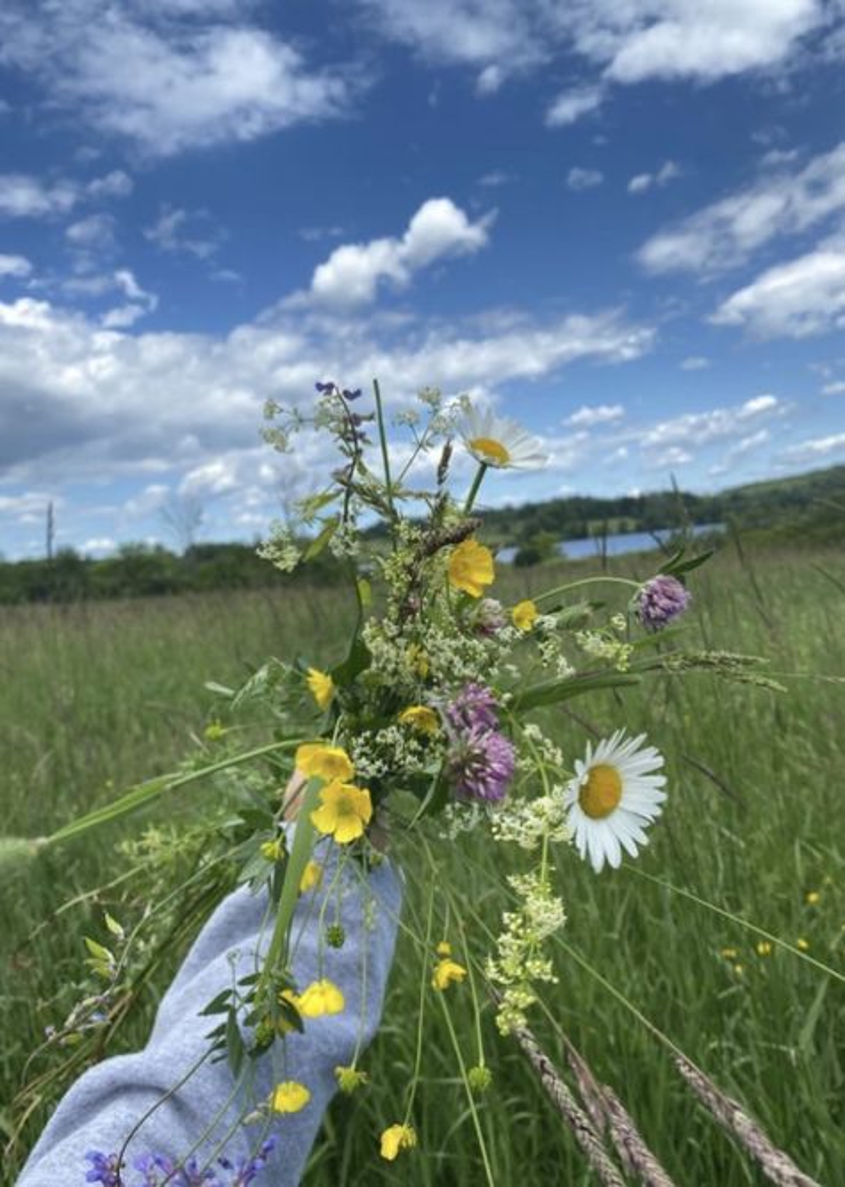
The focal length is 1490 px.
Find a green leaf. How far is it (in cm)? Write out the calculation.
Position in the image: (571, 688)
Endpoints: (512, 703), (637, 676)
Apparent span = sqrt((637 - 512)^2 + (703 - 676)^2) = 128 px
Physical span ≈ 5.6 cm
Distance from the camera = focal length * physical span / apparent span = 1490 * 5.6 / 128 = 65.2 cm
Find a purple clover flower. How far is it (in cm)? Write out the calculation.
Position in the image: (482, 765)
Endpoints: (478, 726), (484, 801)
Apparent span = sqrt((484 - 478)^2 + (801 - 726)^2) = 75 px
Physical span ≈ 2.9 cm
Distance from the camera = focal length * physical span / apparent span = 1490 * 2.9 / 75 = 57.6 cm
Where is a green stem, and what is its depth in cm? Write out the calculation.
Position in the image: (155, 792)
Endpoints: (41, 842), (302, 738)
Apparent span = sqrt((302 - 41)^2 + (842 - 738)^2) = 281 px
Physical span ≈ 11.3 cm
Distance from the camera = focal length * physical span / apparent span = 1490 * 11.3 / 281 = 59.9 cm
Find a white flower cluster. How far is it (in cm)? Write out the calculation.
Position in the image: (525, 949)
Endpoints: (507, 1032), (539, 872)
Apparent span = sqrt((539 - 507)^2 + (1032 - 872)^2) = 163 px
Physical span ≈ 6.2 cm
Distance from the camera = focal length * physical span / apparent span = 1490 * 6.2 / 163 = 56.7 cm
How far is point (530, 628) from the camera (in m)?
0.630
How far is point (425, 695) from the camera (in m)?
0.609
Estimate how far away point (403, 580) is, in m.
0.603
